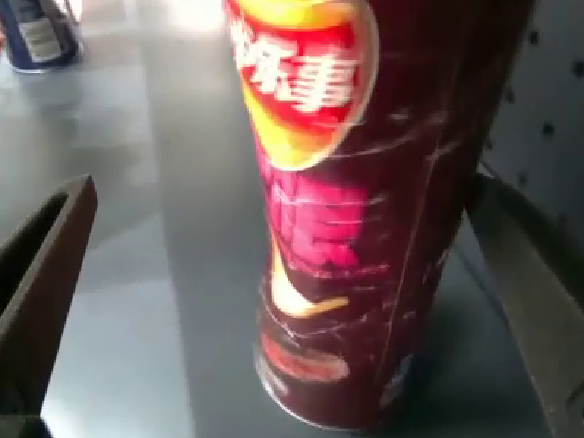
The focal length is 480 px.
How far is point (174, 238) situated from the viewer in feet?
0.89

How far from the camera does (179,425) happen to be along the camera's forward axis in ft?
0.68

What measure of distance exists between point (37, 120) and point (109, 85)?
67mm

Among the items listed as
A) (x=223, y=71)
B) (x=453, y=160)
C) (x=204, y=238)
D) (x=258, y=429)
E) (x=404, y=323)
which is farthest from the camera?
(x=223, y=71)

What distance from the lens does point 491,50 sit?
0.284 feet

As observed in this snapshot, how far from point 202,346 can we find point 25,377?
0.15 metres

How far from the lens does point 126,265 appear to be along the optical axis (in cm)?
25.8

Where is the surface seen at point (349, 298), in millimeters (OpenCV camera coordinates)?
(15, 22, 134)

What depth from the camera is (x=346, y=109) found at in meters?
0.09

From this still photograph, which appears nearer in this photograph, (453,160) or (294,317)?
(453,160)

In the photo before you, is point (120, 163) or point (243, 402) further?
point (120, 163)

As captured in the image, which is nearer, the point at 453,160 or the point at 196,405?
the point at 453,160

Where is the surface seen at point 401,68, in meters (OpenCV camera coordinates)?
(0.019, -0.026, 0.084)

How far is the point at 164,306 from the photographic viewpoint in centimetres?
24.2

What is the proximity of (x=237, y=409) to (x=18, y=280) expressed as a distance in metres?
0.15

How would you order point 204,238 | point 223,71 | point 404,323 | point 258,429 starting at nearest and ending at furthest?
1. point 404,323
2. point 258,429
3. point 204,238
4. point 223,71

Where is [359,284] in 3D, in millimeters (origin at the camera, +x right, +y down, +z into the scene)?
(17, 17, 130)

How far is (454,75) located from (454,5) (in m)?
0.01

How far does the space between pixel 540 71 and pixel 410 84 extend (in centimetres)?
12.2

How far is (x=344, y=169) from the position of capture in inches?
4.03

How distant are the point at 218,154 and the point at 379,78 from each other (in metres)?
0.25

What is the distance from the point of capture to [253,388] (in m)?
0.22

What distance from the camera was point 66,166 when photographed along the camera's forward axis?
1.056 feet
